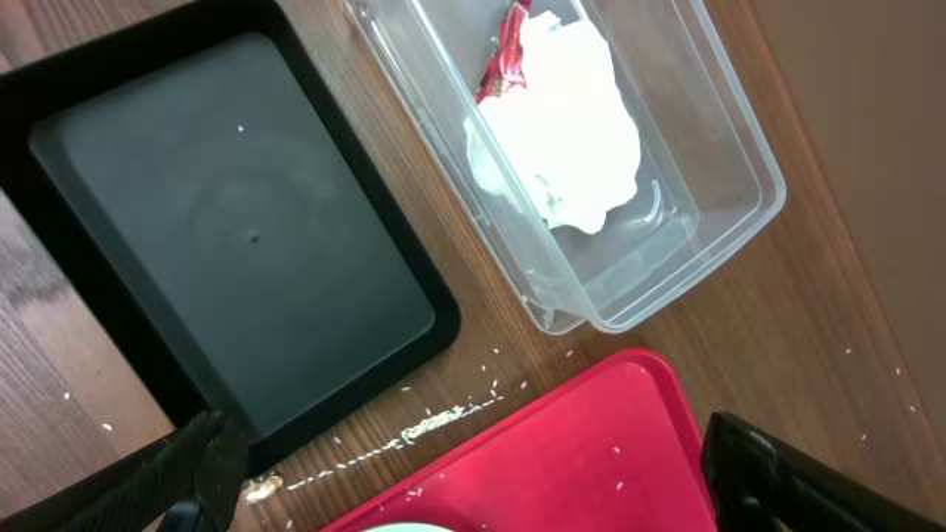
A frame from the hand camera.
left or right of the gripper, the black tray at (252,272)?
left
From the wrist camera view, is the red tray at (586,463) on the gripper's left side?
no
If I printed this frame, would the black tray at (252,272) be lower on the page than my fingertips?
no
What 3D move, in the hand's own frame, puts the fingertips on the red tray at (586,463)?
right 0.096 m; down 0.255 m; forward 0.220 m
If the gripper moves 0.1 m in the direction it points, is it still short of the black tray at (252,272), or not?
yes
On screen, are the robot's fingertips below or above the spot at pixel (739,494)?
above
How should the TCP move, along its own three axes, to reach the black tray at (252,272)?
left 0.153 m; down 0.077 m; forward 0.225 m
